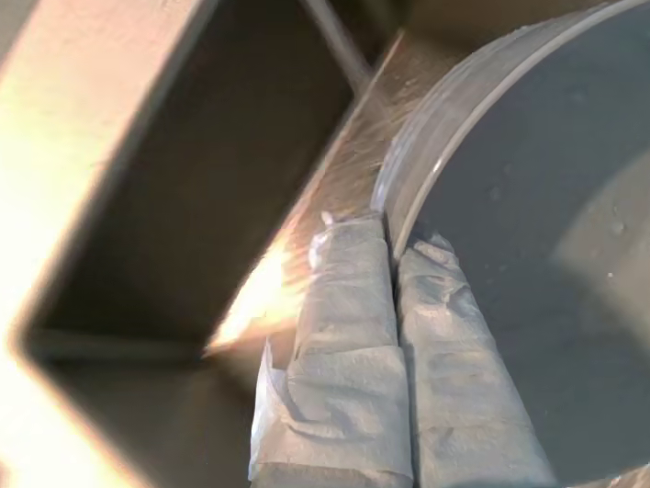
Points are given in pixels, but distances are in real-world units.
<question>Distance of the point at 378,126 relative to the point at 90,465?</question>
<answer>Roughly 39.2 cm.</answer>
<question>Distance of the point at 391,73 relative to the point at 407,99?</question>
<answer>Roughly 3.3 cm.</answer>
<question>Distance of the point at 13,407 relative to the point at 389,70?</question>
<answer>Roughly 43.8 cm.</answer>
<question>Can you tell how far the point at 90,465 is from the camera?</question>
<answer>36.2 cm or so.</answer>
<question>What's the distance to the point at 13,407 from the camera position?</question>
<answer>38.2 cm, roughly.</answer>
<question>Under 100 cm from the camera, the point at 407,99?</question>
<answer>yep</answer>
